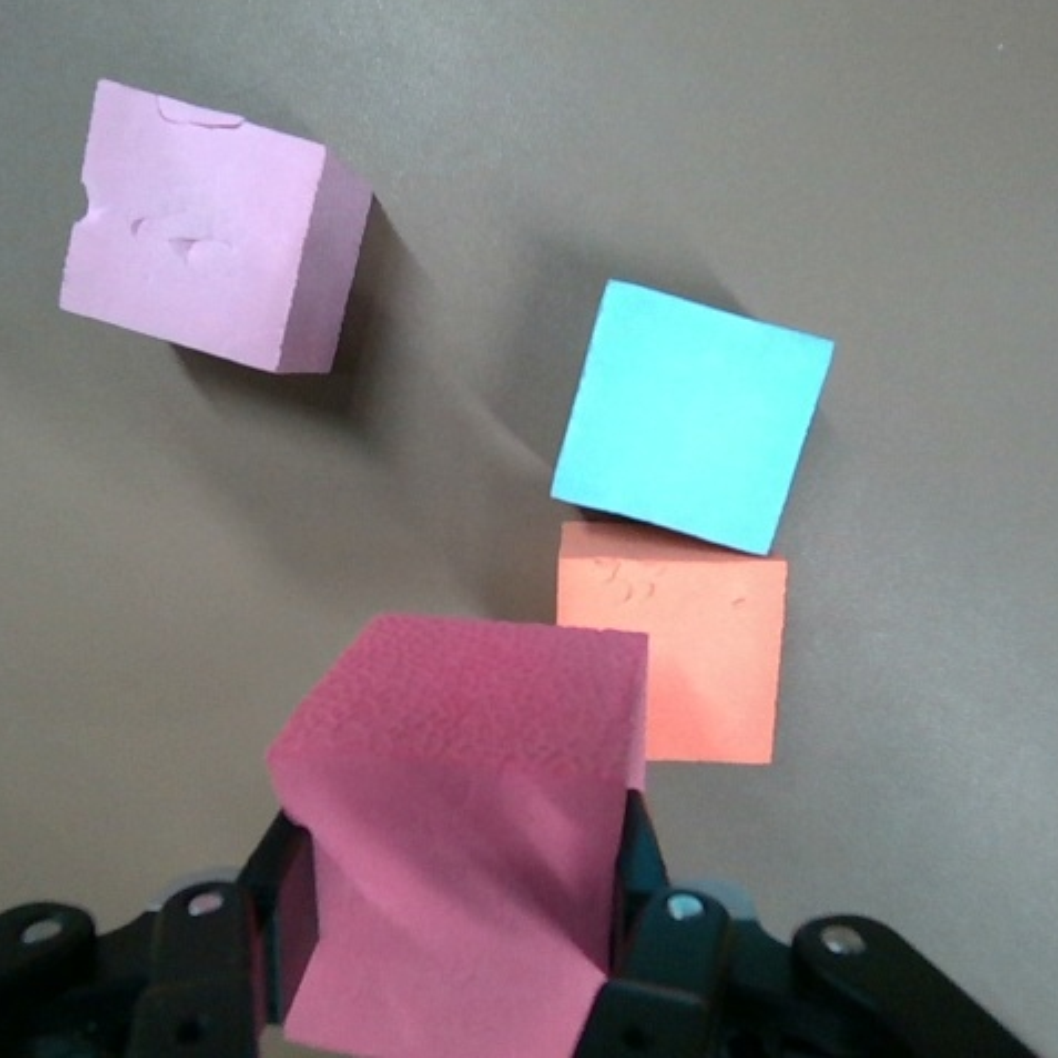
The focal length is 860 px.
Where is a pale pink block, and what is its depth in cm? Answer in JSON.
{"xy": [209, 227], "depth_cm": 22.4}
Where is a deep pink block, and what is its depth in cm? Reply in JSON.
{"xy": [466, 826], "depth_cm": 12.8}
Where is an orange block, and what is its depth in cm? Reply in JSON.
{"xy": [670, 655], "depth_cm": 23.9}
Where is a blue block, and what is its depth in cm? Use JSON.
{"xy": [693, 418], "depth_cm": 22.6}
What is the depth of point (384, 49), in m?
0.268
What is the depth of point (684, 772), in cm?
30.7
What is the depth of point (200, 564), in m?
0.303
